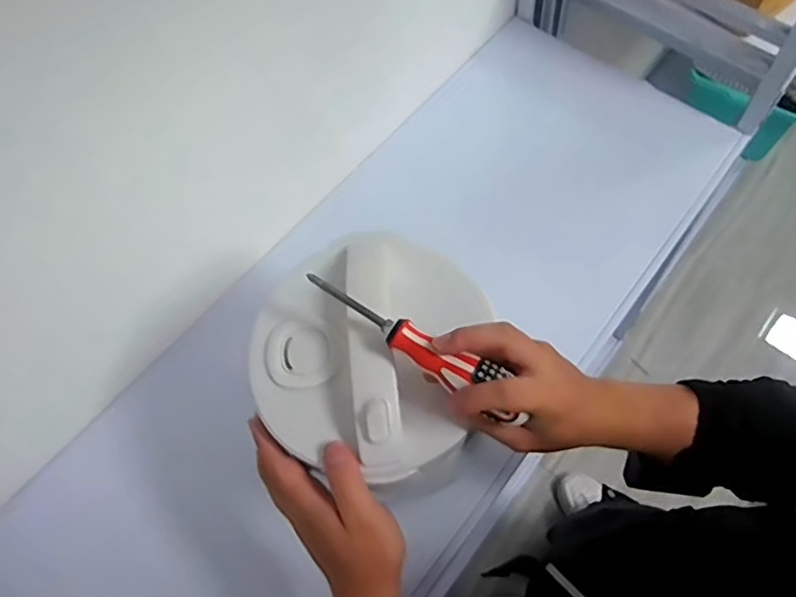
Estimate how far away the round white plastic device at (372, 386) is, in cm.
45.6
